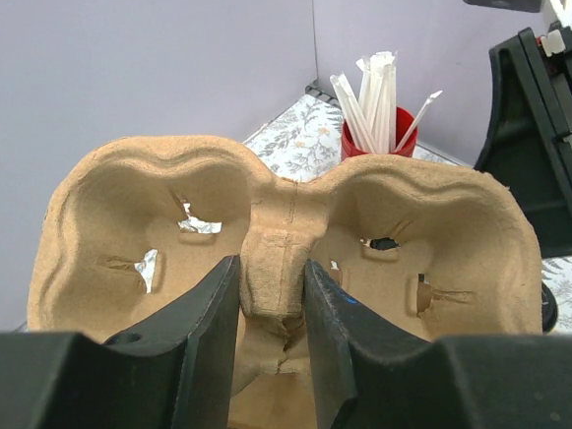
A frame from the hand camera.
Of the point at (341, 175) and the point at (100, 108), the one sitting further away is the point at (100, 108).
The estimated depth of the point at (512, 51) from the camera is 17.0 cm.
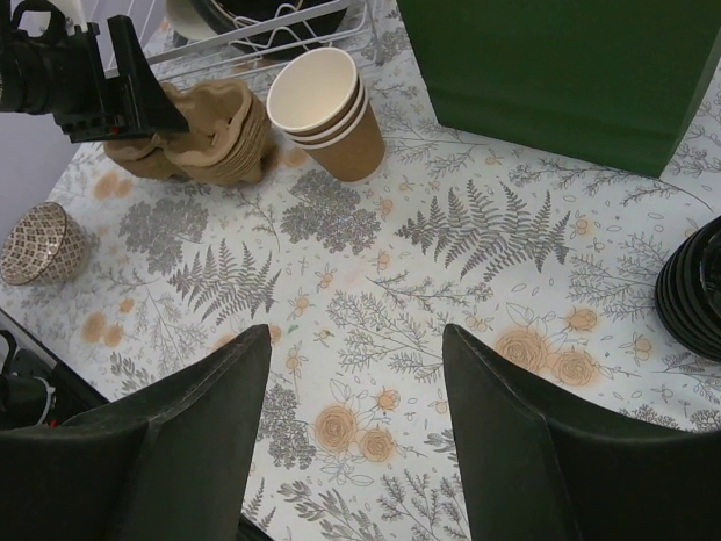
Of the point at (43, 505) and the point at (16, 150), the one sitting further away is the point at (16, 150).
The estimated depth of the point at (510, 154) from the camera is 43.6 cm.
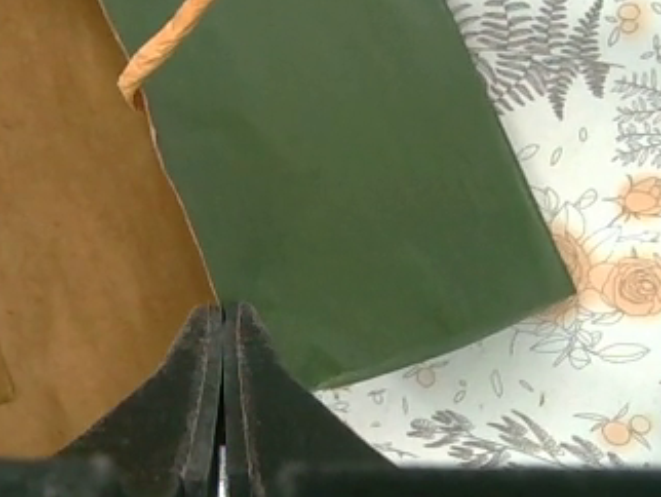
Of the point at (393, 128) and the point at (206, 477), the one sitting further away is the point at (393, 128).
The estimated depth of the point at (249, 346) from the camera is 12.0 cm.
